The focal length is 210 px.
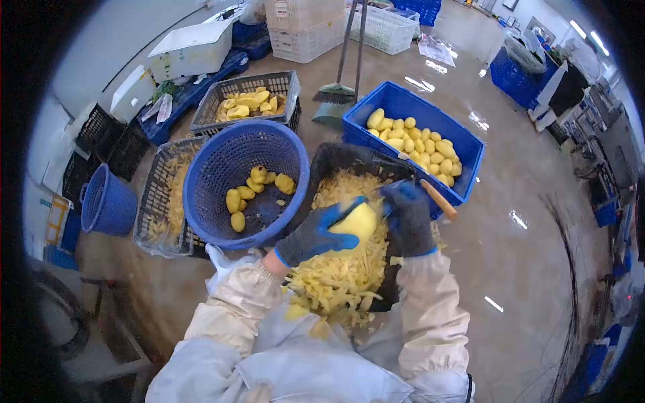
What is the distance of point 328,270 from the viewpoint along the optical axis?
1.992 ft

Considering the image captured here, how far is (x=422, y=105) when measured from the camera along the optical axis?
0.89 meters

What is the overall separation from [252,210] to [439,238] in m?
0.93

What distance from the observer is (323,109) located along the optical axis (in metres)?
1.11

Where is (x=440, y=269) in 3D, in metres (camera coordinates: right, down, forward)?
(0.173, 0.093, 0.313)

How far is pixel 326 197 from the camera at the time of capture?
78.7 cm

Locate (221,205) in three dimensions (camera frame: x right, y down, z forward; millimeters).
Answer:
(-507, -39, 794)

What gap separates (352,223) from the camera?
1.158 ft

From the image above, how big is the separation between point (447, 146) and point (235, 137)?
992 millimetres

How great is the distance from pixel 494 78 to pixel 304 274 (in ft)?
8.82

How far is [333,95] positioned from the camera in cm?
101.9

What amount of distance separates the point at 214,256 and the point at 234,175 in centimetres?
52.0

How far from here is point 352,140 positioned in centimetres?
81.1

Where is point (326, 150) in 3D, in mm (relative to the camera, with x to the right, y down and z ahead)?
(-42, -224, 692)

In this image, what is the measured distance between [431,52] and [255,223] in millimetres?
2254

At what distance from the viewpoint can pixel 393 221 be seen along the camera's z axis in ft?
1.18

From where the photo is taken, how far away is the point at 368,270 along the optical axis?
69.1 centimetres

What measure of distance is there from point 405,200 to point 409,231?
0.180 feet
